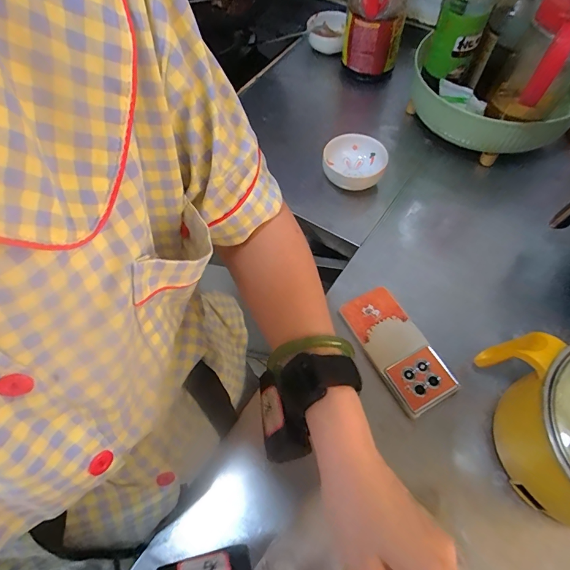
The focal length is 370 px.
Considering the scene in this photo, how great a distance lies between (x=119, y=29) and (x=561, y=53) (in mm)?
589

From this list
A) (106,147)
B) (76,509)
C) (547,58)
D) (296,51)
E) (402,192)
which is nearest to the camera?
(106,147)

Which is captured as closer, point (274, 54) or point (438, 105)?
point (438, 105)

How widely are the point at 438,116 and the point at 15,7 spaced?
607mm

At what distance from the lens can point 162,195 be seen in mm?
240

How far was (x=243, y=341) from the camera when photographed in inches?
19.09

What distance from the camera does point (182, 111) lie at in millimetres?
214

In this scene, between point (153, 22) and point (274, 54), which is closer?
point (153, 22)

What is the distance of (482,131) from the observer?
0.569 m

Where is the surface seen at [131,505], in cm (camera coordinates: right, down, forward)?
(-13.2, 18.9, 31.8)

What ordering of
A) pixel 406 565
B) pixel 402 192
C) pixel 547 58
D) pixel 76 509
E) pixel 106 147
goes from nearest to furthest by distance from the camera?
1. pixel 106 147
2. pixel 406 565
3. pixel 76 509
4. pixel 547 58
5. pixel 402 192

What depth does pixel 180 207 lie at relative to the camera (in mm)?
254

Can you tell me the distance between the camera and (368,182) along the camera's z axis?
582mm

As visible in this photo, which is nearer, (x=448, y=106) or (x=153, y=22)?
(x=153, y=22)

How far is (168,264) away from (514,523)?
443 mm

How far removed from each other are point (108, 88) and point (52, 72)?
0.079 feet

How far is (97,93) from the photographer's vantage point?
171 millimetres

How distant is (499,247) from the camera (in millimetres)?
606

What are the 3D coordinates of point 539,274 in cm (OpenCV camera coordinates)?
(38.8, -1.6, 56.4)

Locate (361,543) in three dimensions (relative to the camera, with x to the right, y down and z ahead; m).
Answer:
(0.045, 0.151, 0.215)

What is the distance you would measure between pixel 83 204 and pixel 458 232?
2.017ft

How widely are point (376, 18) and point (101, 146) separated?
26.57 inches

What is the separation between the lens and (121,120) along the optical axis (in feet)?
0.595
